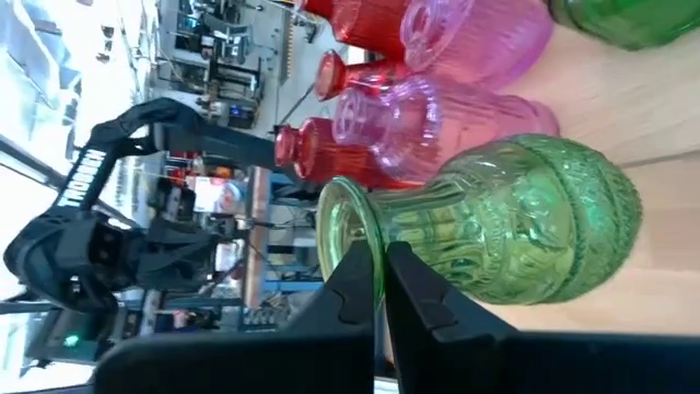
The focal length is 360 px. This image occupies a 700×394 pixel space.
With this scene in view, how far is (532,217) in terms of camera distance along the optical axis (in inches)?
4.72

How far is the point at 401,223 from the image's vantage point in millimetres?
111

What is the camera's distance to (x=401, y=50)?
1.056ft

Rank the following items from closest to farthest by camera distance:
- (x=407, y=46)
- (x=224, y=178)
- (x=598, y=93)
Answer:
1. (x=598, y=93)
2. (x=407, y=46)
3. (x=224, y=178)

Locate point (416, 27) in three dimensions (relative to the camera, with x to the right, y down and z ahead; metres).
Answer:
(0.044, -0.108, 0.226)

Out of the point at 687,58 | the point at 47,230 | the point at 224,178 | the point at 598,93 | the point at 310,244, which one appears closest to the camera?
the point at 687,58

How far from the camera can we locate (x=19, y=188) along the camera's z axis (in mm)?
2773

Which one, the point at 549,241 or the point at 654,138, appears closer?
the point at 549,241

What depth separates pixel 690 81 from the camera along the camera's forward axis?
0.155 meters

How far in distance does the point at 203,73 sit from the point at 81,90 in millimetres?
1363

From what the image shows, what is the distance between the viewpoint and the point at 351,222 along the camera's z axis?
0.123m

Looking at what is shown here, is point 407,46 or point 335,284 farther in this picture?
point 407,46

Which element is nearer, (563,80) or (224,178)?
(563,80)

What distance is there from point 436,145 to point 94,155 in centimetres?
49.4

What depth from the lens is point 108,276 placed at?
37.5 centimetres

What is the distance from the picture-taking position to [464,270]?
0.116 metres

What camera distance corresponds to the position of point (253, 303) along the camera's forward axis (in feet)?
5.847

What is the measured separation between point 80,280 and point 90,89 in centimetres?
428.2

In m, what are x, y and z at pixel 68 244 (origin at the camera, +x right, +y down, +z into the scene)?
(-0.291, 0.051, 0.364)

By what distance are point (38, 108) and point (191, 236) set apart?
4023mm

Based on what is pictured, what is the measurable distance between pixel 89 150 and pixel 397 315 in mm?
558

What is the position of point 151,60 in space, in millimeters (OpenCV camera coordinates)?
(-2382, -1640, 4259)

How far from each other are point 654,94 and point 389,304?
0.173 metres
